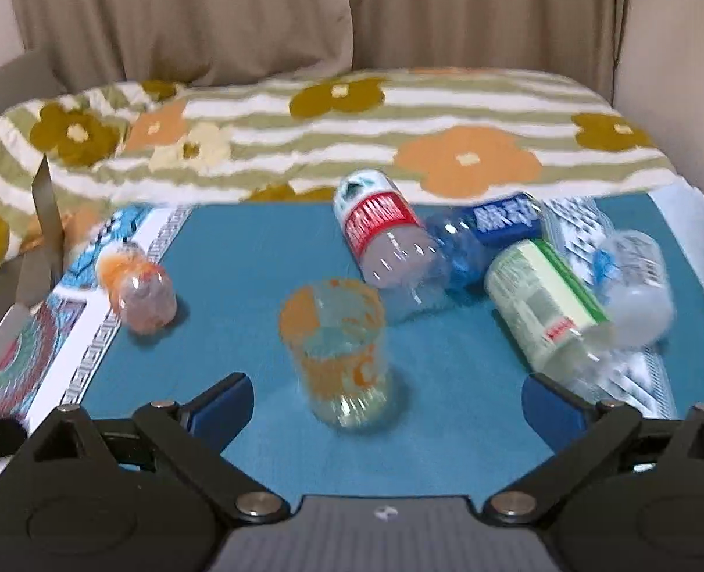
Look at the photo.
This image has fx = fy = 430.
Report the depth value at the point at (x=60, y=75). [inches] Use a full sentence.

The range from the camera to the point at (x=60, y=75) is 51.9 in.

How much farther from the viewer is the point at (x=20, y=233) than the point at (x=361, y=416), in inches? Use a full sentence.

From the camera, the point at (x=20, y=233) is more distant than the point at (x=361, y=416) by 22.5 in.

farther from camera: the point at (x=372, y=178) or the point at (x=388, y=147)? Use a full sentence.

Of the point at (x=372, y=178) and the point at (x=388, y=147), the one farther from the camera is the point at (x=388, y=147).

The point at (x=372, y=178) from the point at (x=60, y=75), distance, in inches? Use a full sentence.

The vector from the point at (x=372, y=178) to the point at (x=60, y=75) has a length of 68.0 in.

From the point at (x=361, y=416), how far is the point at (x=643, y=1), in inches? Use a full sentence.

The Euclidean distance from the point at (x=361, y=416) to the point at (x=643, y=1) measures 52.9 in.

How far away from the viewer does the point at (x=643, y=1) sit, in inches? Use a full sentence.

The point at (x=643, y=1) appears at a camera distance of 32.8 in.

